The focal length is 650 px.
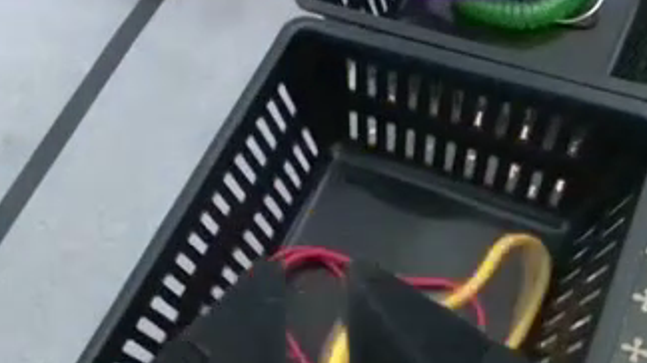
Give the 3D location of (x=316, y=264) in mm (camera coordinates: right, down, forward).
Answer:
(-3, 28, 219)

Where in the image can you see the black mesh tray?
[214, 242]

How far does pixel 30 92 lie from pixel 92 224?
0.485 m

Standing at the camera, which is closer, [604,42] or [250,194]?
[250,194]

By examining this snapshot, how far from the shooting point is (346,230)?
0.743 feet

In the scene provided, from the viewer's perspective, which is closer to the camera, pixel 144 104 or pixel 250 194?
pixel 250 194

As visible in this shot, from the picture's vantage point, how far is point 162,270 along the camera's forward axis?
183mm

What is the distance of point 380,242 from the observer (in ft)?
0.729

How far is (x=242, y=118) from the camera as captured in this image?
195 millimetres

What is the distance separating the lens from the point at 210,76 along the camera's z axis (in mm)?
1554

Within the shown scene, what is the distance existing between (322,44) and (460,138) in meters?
0.053

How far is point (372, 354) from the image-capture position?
0.291 ft

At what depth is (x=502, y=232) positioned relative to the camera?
21.9cm

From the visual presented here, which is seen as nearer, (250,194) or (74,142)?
(250,194)

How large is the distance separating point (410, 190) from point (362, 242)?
0.084ft

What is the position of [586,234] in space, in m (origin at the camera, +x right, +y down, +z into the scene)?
(0.079, 0.016, 0.205)

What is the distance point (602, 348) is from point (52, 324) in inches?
53.02

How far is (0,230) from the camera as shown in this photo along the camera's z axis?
1448 millimetres
